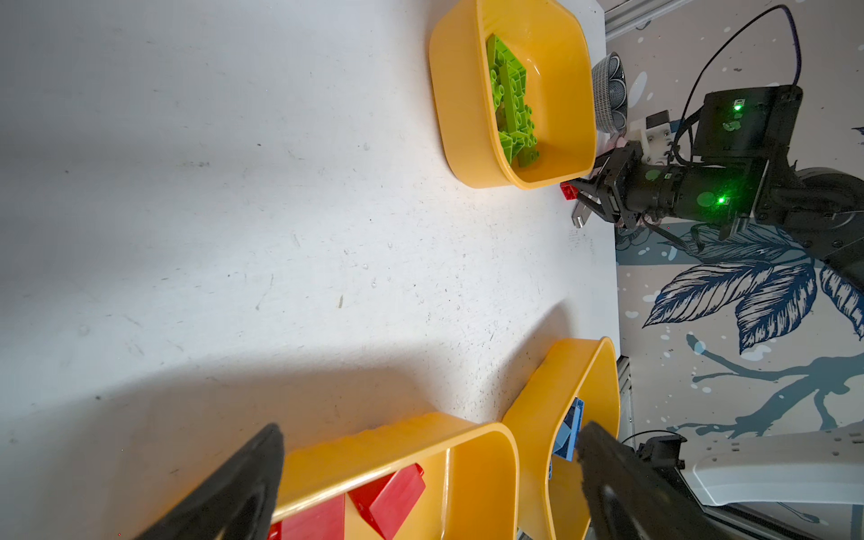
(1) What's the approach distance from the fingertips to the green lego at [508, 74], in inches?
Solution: Roughly 12.1 inches ahead of the tips.
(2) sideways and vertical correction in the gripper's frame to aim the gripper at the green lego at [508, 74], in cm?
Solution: The gripper should go 8.6 centimetres to the right and 11.1 centimetres up.
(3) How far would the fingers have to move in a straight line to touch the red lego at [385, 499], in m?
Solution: roughly 0.133 metres
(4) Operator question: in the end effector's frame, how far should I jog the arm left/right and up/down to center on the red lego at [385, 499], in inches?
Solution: To center the red lego at [385, 499] on the tool axis, the gripper moves 1.1 inches to the left and 4.8 inches down.
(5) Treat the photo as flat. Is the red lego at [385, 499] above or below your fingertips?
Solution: In the photo, the red lego at [385, 499] is below the fingertips.
